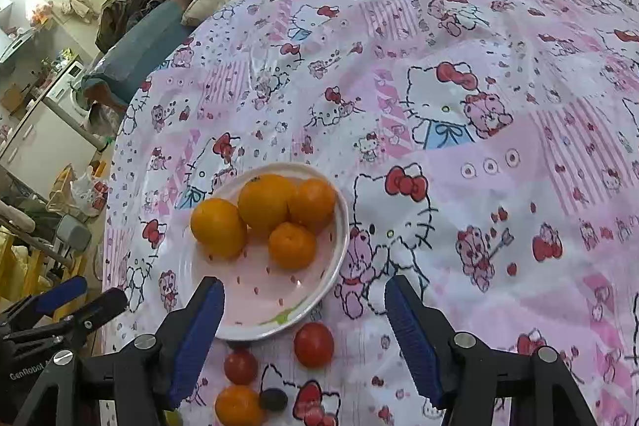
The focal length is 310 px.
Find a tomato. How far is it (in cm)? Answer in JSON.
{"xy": [314, 344], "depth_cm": 21.5}
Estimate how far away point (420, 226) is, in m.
0.234
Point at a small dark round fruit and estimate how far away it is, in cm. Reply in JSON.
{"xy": [240, 366], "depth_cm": 23.6}
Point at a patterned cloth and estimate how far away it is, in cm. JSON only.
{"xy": [503, 110], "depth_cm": 23.9}
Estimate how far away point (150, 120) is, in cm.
50.8
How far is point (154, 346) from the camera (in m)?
0.071
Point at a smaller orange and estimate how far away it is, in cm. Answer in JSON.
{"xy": [292, 244], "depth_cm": 27.1}
